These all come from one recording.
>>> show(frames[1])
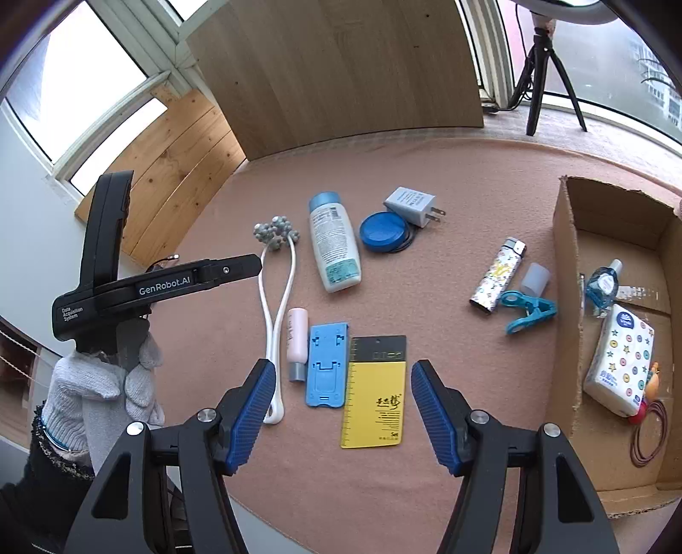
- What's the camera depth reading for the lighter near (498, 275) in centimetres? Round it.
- approx. 20 cm
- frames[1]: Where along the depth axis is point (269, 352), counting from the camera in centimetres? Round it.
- approx. 25 cm
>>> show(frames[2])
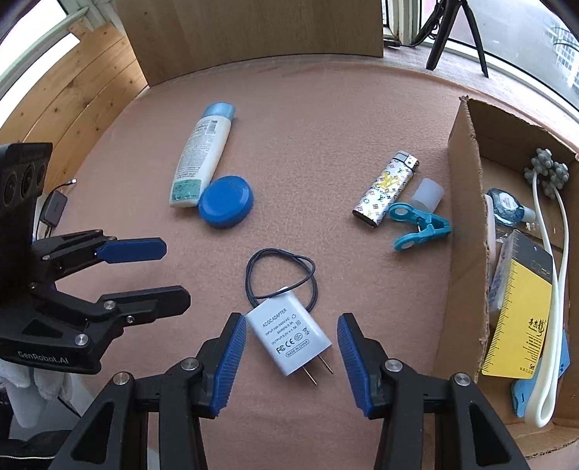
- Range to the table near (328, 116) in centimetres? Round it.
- approx. 24 cm
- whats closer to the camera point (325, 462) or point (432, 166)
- point (325, 462)
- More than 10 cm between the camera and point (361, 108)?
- yes
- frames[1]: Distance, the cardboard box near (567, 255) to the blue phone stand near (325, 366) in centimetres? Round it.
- approx. 23 cm
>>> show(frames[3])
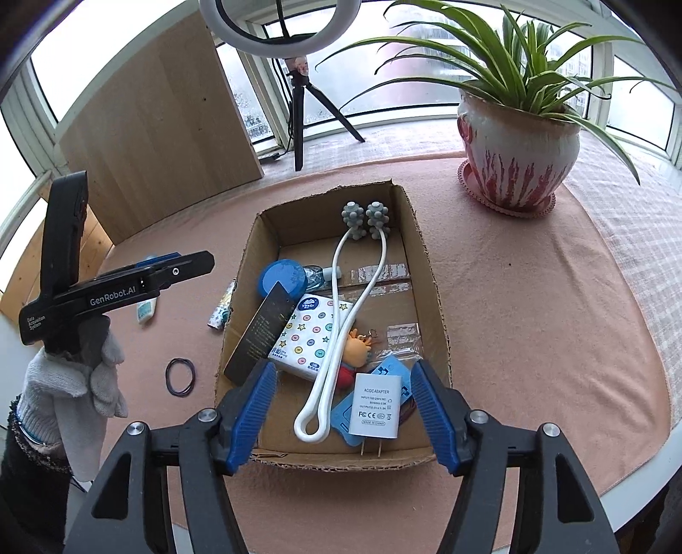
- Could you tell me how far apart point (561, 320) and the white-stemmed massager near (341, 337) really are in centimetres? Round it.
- approx. 22 cm
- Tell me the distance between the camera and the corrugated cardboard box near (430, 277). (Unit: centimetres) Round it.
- approx. 19 cm
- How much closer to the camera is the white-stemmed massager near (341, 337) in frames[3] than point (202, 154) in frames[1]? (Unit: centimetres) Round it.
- 32 cm
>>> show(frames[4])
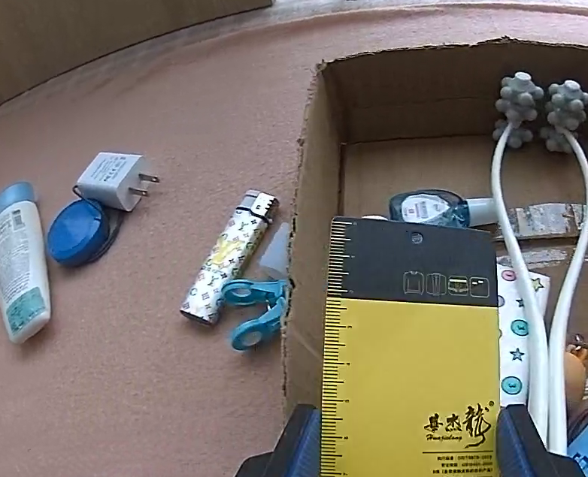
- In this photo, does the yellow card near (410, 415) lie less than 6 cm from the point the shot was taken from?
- no
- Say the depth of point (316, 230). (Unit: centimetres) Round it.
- approx. 20 cm
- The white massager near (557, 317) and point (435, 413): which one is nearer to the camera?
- point (435, 413)
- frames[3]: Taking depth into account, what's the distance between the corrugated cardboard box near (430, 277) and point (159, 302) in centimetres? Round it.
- approx. 40 cm
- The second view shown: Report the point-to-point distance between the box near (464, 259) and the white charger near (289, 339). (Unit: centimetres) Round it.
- approx. 12 cm
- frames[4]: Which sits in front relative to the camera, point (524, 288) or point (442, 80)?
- point (524, 288)
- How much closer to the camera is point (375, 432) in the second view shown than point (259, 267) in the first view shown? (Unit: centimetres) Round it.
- 11 cm
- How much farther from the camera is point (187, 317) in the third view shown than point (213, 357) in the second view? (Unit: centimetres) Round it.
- 24 cm
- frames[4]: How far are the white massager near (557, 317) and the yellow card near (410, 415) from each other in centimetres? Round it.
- approx. 9 cm
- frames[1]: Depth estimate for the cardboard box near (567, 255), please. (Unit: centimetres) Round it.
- approx. 15 cm
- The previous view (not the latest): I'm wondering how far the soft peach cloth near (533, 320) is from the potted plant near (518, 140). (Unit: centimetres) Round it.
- approx. 18 cm
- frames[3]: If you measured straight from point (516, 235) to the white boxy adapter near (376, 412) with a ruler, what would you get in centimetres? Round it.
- approx. 26 cm
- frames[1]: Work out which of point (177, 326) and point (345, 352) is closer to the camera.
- point (345, 352)
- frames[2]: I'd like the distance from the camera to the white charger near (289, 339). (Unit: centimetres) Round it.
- approx. 13 cm
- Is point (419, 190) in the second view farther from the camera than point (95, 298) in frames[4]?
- no
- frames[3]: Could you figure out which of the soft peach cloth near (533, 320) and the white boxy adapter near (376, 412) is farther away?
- the soft peach cloth
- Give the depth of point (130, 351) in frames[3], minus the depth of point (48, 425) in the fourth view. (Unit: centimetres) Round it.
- 8 cm
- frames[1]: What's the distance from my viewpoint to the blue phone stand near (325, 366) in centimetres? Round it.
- approx. 23 cm
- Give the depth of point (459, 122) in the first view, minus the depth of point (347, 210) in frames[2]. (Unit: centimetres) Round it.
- 15 cm
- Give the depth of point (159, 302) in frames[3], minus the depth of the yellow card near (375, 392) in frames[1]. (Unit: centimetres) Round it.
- 15 cm
